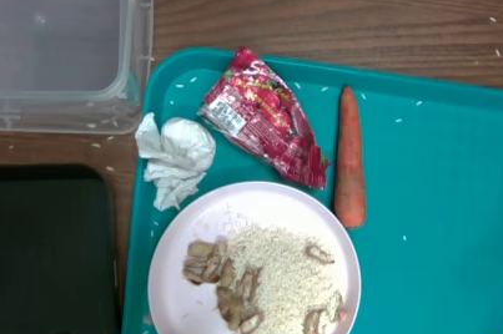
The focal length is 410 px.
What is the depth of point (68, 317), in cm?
35.4
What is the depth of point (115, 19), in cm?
35.5
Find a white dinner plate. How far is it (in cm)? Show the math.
Pixel: (260, 203)
Opposite edges: (149, 287), (360, 287)
Size in the image = 360 - 149 = 211 px
Physical size: about 18.7 cm
Depth = focal length * physical size / size in the image = 410 * 18.7 / 211 = 36.3 cm
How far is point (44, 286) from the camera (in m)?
0.352
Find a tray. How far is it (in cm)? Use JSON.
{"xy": [454, 135], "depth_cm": 39.2}
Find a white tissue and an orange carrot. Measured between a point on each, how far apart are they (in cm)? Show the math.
White tissue: at (176, 152), depth: about 33.2 cm
Orange carrot: at (348, 192), depth: about 35.7 cm
Difference in the image plane: about 14.9 cm
Depth difference = 35.7 - 33.2 = 2.5 cm
Total distance = sqrt(difference in the image plane^2 + depth difference^2) = sqrt(14.9^2 + 2.5^2) = 15.1 cm
